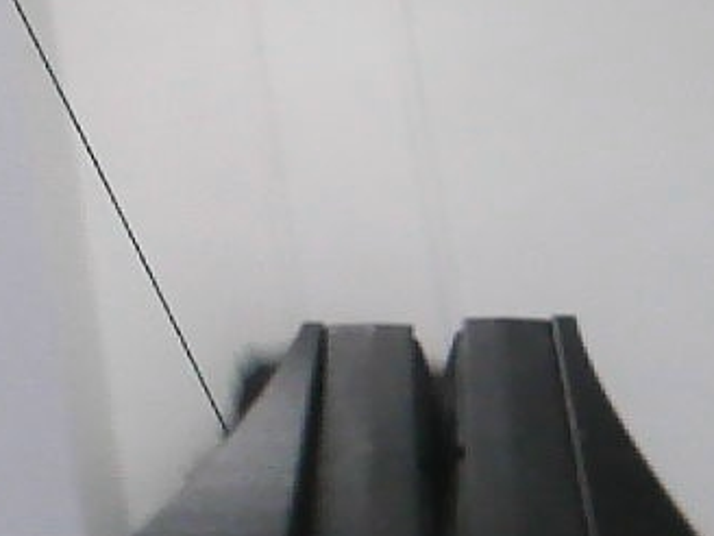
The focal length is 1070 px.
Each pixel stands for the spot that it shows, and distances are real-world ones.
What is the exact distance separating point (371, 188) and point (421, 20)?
0.269 m

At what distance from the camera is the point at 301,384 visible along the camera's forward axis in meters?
0.107

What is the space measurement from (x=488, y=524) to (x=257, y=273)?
157.0 centimetres

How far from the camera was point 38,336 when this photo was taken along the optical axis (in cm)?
154.3

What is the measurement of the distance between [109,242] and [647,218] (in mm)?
815

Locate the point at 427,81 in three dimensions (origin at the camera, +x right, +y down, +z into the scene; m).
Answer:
(0.107, -0.282, 1.618)

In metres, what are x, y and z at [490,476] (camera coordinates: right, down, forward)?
(0.011, 0.017, 0.092)

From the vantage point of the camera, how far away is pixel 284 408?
4.11 inches

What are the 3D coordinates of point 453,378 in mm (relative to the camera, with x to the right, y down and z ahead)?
(10, 11, 107)

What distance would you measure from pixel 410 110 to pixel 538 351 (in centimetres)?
153.6

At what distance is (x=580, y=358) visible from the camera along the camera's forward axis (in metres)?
0.109

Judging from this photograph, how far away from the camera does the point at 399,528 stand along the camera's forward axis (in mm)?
90

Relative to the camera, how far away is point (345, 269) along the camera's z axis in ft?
5.364

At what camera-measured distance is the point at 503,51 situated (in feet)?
5.321

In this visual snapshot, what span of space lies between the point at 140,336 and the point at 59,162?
285mm

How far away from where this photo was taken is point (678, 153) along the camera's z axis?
5.339 feet

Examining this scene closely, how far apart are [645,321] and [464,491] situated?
161.4cm

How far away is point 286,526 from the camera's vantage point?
86 mm
